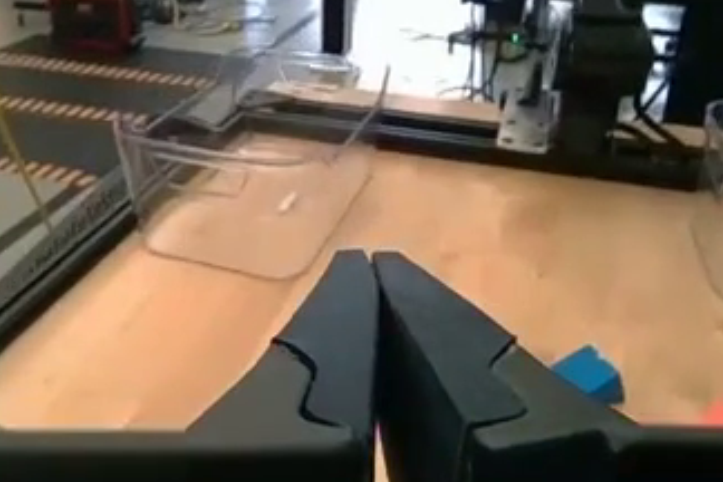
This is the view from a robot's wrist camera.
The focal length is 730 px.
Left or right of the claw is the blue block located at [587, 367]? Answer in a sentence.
Pretty sure it's right.

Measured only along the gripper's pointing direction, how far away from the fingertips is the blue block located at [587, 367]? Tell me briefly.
Approximately 27.4 cm.

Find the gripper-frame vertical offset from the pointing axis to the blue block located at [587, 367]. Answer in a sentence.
Go 20.4 cm down.

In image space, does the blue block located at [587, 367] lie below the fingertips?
Yes.

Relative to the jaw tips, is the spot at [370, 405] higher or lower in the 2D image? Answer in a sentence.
In the 2D image, the spot at [370, 405] appears lower than the jaw tips.

